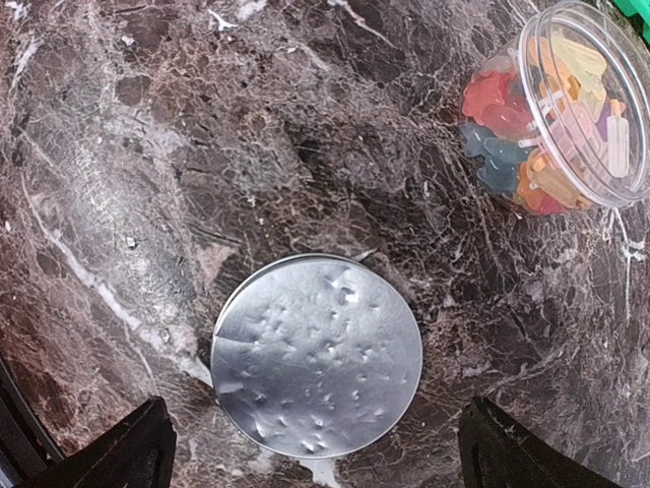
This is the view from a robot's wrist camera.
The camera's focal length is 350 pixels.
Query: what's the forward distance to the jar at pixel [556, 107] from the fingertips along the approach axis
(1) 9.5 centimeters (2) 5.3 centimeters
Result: 2
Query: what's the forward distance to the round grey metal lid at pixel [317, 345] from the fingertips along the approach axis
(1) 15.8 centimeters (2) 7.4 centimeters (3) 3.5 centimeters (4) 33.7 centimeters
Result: 3
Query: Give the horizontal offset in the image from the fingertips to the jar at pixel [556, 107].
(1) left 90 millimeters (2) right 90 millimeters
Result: 2
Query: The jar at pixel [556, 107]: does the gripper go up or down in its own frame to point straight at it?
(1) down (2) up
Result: 2
